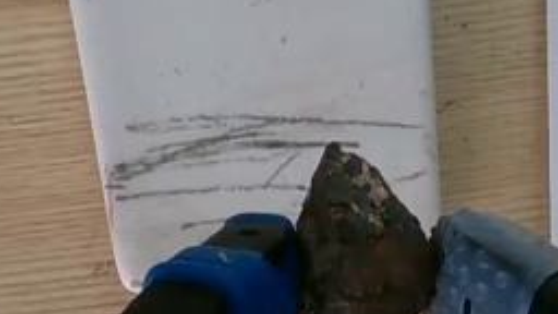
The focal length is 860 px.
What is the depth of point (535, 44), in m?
0.16
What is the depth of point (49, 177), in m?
0.16
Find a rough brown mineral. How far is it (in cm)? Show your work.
Pixel: (362, 249)
Edge pixels: (301, 257), (431, 250)
Size in pixels = sqrt((431 - 301)^2 + (257 - 250)^2) = 130 px
Real size: about 2.0 cm
Depth = focal length * real size / size in pixels = 860 * 2.0 / 130 = 13.2 cm
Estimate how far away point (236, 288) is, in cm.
11.4
